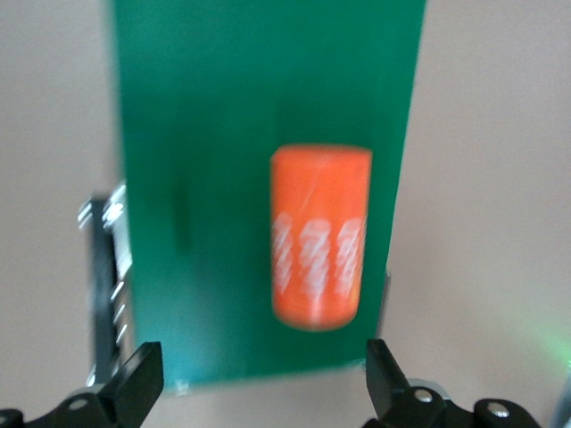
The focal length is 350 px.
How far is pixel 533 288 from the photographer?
34.9cm

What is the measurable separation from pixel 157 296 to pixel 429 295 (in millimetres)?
245

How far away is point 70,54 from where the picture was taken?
20.3 cm

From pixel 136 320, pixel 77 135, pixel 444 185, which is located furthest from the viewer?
pixel 444 185

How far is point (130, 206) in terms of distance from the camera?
0.557 ft

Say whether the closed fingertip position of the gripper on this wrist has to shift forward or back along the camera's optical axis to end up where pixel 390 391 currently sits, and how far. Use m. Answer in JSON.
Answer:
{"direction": "back", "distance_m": 0.050}

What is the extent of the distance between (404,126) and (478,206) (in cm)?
16.2

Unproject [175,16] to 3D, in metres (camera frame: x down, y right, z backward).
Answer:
(-0.088, -0.049, -0.149)

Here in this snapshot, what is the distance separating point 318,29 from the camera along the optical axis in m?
0.16

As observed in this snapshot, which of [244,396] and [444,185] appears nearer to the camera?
[444,185]

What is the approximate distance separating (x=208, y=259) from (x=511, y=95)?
26.9 centimetres

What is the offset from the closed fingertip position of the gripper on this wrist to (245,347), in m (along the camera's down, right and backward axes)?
(0.017, -0.016, -0.048)

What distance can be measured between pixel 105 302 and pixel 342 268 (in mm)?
138

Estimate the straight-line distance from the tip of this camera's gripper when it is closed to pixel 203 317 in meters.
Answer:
0.05

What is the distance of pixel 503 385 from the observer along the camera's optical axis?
38.6cm

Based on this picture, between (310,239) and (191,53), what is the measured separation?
100 millimetres

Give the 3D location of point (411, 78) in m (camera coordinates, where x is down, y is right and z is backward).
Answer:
(-0.072, 0.064, -0.177)

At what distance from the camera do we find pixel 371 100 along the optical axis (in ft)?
0.58

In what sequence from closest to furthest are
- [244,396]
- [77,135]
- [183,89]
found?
[183,89] < [77,135] < [244,396]

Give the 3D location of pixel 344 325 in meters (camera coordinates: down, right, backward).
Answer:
(0.069, 0.036, -0.221)

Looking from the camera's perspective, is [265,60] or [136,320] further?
[136,320]

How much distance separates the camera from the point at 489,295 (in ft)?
1.11

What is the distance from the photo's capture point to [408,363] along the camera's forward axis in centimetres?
34.2

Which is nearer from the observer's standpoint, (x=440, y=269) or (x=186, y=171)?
(x=186, y=171)

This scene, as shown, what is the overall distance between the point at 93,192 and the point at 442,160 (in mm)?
263

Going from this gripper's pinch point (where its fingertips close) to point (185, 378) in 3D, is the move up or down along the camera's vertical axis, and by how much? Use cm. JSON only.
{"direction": "down", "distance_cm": 3.6}

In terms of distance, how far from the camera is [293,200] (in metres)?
0.16
